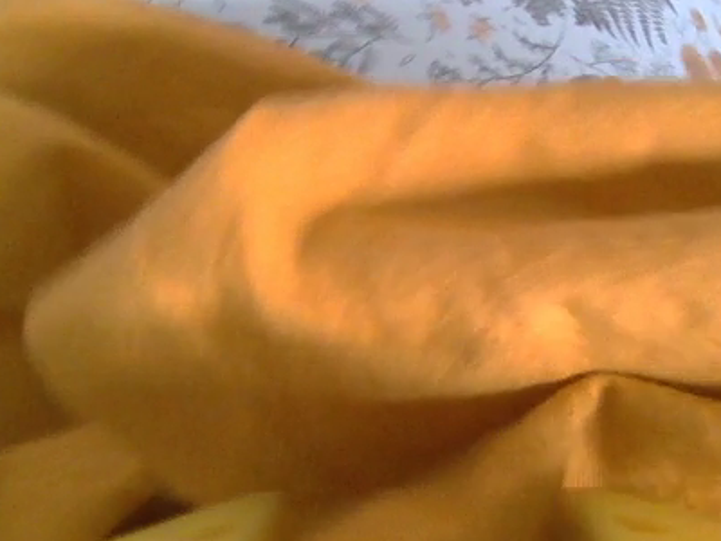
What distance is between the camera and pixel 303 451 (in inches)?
3.74

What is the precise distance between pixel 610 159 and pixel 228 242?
0.05 meters

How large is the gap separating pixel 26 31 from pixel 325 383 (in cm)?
14.1

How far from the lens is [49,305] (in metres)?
0.10

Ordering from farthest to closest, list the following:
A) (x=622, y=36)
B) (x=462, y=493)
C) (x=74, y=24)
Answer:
1. (x=622, y=36)
2. (x=74, y=24)
3. (x=462, y=493)

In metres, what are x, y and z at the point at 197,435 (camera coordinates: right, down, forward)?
(-0.022, 0.022, 0.097)

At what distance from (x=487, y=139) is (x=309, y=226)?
25mm

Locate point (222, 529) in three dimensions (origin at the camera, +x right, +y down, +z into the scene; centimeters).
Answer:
(-1.6, 2.9, 8.1)

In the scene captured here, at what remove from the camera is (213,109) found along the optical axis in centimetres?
19.2

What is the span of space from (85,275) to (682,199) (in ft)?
0.26

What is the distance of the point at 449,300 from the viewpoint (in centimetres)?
8.4

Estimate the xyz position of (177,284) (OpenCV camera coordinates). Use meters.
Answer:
(-0.022, 0.002, 0.088)

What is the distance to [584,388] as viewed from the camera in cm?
8.4

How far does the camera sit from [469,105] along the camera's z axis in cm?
9.0

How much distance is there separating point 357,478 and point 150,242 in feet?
0.14

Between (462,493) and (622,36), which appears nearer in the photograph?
(462,493)

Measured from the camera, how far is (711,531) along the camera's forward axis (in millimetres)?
73

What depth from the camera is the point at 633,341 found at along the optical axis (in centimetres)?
8.2

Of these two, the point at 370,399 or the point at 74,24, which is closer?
the point at 370,399

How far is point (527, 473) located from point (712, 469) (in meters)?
0.02

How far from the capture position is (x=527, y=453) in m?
0.08

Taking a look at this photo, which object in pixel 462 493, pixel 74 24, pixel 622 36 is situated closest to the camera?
pixel 462 493

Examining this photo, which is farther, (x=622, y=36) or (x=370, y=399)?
(x=622, y=36)
